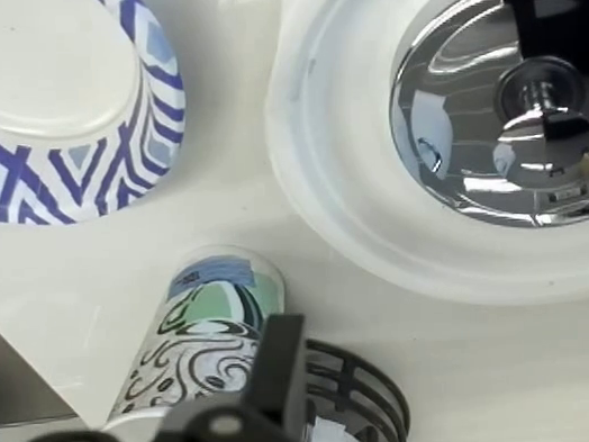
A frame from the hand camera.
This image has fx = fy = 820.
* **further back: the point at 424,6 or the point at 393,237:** The point at 393,237.
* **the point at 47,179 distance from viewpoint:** 38 cm.
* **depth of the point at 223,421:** 11 cm.
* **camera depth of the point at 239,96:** 37 cm.
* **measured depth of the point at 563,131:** 35 cm.
